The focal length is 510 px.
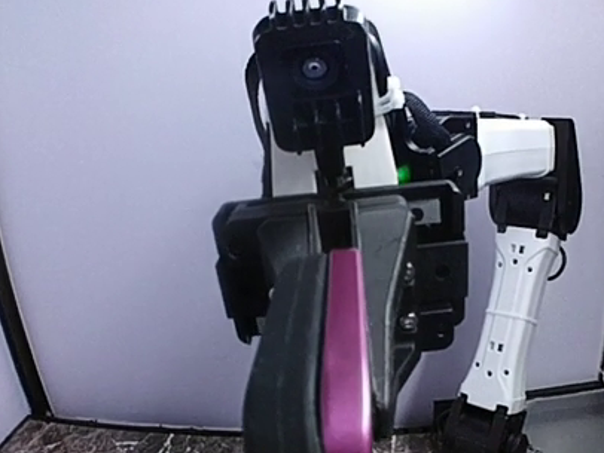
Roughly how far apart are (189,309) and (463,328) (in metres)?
0.415

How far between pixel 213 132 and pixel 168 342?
1.127ft

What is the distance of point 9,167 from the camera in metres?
0.758

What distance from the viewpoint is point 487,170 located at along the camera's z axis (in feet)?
1.219

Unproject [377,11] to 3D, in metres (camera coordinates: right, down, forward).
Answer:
(0.094, -0.279, 0.615)

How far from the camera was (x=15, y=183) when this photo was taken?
76.4cm

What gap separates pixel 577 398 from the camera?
2.225 ft

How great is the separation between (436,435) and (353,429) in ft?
2.230

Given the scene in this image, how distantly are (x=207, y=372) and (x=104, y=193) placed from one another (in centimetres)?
32.5

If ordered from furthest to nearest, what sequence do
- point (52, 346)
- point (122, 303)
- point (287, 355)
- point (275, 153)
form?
1. point (52, 346)
2. point (122, 303)
3. point (275, 153)
4. point (287, 355)

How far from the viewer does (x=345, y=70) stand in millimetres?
160

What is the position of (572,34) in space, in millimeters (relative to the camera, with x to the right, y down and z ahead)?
(355, -258, 581)

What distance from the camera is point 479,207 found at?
26.11 inches

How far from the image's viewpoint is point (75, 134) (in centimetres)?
72.4

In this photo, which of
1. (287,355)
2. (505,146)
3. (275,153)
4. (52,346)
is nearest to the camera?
(287,355)

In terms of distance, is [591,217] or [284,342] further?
[591,217]

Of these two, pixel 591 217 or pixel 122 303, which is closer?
pixel 591 217

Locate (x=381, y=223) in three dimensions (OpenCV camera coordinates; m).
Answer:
(0.028, -0.001, 0.176)

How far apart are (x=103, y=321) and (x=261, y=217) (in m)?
0.710

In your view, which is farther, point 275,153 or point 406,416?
point 406,416

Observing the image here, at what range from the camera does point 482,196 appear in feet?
2.165

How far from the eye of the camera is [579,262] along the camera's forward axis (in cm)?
66.0

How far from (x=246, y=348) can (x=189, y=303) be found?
111 millimetres
